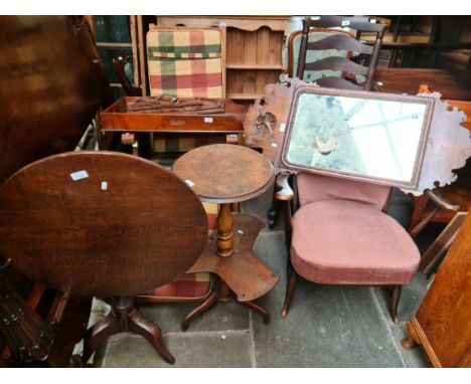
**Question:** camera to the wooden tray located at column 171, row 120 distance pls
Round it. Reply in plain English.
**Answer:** Depth: 220 centimeters.

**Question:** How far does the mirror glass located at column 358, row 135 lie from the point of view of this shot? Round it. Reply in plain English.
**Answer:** Depth: 191 centimeters.

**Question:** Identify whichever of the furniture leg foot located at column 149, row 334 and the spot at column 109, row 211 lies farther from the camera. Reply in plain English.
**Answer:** The furniture leg foot located at column 149, row 334 is further.

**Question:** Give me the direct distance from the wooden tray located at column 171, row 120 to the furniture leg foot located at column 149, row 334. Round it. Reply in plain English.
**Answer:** About 97 centimeters, straight-line.

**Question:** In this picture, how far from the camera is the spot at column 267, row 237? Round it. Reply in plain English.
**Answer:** Its depth is about 242 centimeters.

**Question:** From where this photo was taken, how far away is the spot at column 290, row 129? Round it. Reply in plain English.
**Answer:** About 198 centimeters.

